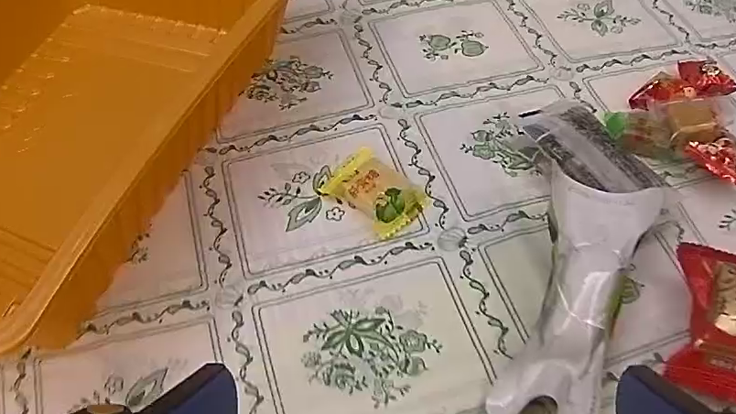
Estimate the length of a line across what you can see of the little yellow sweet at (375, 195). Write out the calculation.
True span ~ 4.6 cm
Endpoints: (336, 167), (413, 222)
Span in the image = sqrt((413 - 336)**2 + (222 - 167)**2) = 95 px
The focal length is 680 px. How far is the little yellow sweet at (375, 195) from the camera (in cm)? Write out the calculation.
Distance from the camera = focal length * true span / span in the image = 680 * 4.6 / 95 = 32.9 cm
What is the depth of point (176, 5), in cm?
39.0
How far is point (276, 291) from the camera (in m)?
0.283
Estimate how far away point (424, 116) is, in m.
0.353
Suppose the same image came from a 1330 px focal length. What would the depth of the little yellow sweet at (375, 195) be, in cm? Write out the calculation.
Distance from the camera = focal length * true span / span in the image = 1330 * 4.6 / 95 = 64.4 cm
